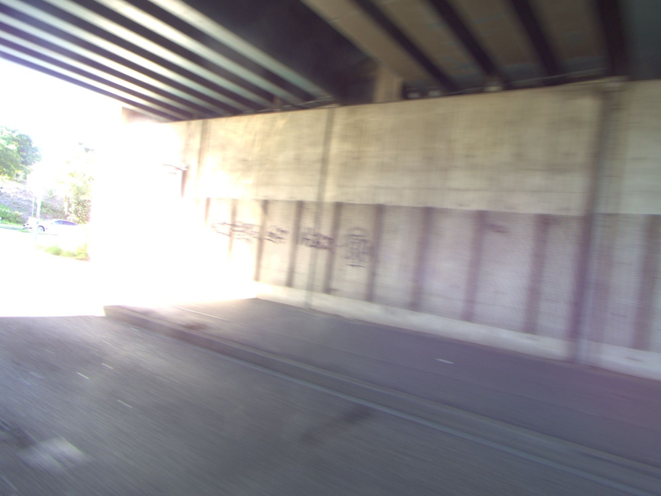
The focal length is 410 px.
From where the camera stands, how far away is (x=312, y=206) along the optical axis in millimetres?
9601

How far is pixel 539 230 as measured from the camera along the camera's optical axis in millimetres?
7013

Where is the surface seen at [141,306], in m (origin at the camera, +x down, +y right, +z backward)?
(1.05, -3.57, -7.71)

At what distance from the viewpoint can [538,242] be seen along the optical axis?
7.02 metres

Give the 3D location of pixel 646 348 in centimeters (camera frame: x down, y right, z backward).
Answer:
(148, 482, -612)

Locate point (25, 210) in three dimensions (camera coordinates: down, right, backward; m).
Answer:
(-4.58, -38.69, -52.51)

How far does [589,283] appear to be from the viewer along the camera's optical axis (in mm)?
6484

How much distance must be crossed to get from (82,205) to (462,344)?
5899 cm

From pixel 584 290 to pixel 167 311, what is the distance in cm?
724

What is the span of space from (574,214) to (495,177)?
4.79 ft

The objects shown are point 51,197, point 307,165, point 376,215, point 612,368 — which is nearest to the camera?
point 612,368

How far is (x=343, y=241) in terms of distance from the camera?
911 centimetres

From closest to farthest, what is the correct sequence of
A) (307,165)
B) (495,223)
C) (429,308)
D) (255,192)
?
(495,223)
(429,308)
(307,165)
(255,192)

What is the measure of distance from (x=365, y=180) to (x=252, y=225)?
3329 millimetres

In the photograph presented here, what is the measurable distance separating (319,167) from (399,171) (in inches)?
78.6

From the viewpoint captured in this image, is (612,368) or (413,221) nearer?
(612,368)

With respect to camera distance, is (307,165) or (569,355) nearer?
(569,355)

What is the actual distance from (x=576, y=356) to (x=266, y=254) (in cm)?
688

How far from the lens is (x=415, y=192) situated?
8.29 m

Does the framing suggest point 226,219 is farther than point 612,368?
Yes

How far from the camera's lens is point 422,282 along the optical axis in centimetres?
806

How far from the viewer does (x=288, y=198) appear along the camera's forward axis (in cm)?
998

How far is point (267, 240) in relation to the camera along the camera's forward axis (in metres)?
10.2
